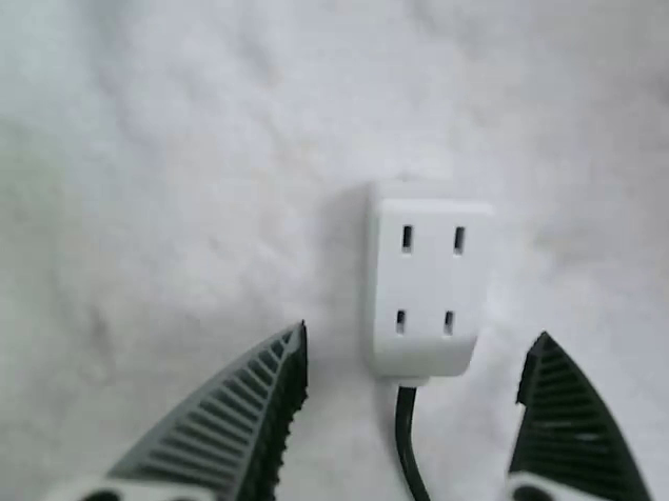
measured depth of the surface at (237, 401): 0.10 m.
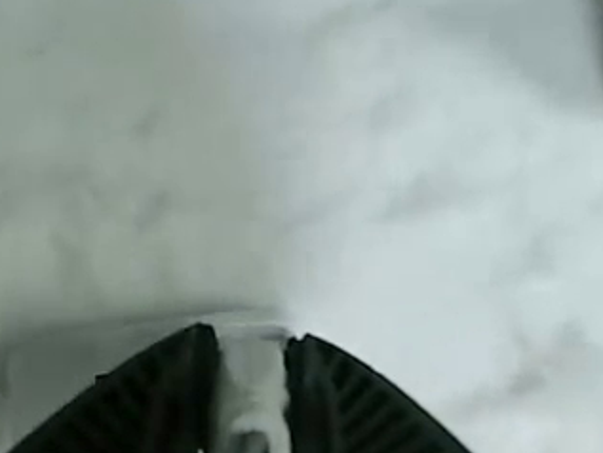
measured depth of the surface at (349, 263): 0.17 m.
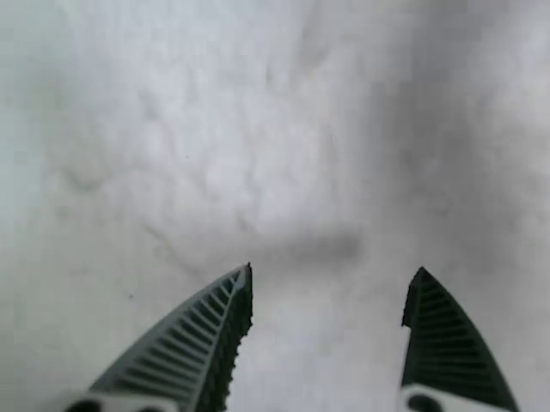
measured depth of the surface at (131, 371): 0.09 m.
